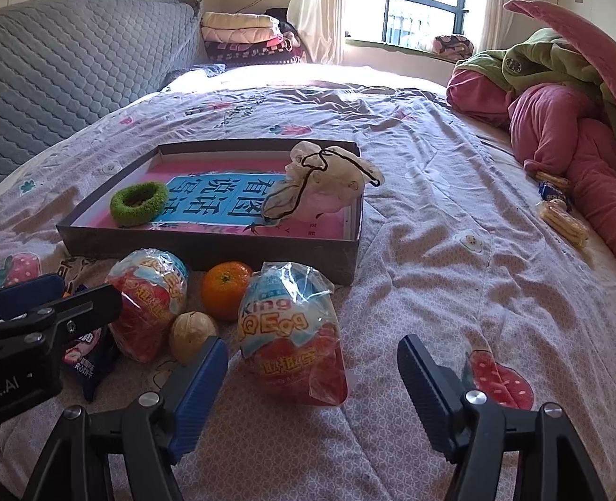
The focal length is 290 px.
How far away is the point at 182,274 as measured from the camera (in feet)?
0.56

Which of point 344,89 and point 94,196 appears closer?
point 94,196

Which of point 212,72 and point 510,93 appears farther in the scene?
point 212,72

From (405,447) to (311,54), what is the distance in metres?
2.70

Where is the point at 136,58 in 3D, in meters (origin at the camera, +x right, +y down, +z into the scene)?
(-0.739, -0.834, 0.876)

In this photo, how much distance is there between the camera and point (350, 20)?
243.5 cm

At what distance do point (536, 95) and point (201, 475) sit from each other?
79.4 centimetres

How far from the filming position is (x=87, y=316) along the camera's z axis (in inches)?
3.79

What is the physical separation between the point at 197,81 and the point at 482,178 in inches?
38.50

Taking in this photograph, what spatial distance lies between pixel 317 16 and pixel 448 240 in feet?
8.66

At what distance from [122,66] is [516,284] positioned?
1.36 metres

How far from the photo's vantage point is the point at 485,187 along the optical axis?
0.34 meters

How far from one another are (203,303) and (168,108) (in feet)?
2.28

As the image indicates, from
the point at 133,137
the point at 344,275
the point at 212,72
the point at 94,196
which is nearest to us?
the point at 344,275

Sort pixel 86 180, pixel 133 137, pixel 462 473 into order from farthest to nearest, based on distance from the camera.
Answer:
1. pixel 133 137
2. pixel 86 180
3. pixel 462 473

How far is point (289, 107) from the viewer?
24.18 inches

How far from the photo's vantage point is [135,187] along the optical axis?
291 millimetres

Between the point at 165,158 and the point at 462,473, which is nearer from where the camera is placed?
the point at 462,473

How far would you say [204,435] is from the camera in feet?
0.40

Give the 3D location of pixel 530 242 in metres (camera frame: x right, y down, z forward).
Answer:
(0.240, -0.012, 0.246)

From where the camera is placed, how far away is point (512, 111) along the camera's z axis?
1.860 feet

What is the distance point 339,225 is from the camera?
248 mm

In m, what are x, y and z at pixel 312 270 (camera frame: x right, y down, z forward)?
(0.003, 0.010, 0.149)
